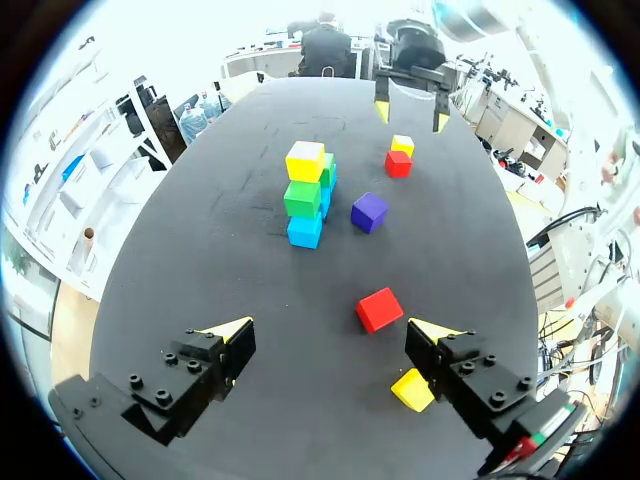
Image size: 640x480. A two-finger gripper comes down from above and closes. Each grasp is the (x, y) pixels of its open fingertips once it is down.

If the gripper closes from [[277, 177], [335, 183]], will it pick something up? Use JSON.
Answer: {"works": true}

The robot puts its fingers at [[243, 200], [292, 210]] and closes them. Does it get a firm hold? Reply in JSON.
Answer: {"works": false, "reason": "misses"}

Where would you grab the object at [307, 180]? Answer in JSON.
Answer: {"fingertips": [[283, 181], [328, 182]]}

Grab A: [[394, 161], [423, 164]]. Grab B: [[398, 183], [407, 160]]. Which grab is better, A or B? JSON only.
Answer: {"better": "B", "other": "finger_hits_object"}

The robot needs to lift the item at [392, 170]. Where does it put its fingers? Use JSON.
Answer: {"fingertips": [[375, 157], [420, 178]]}

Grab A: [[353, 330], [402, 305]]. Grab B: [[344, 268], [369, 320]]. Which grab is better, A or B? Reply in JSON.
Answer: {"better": "A", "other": "finger_hits_object"}

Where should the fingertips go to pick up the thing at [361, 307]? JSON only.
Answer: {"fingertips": [[352, 325], [399, 301]]}

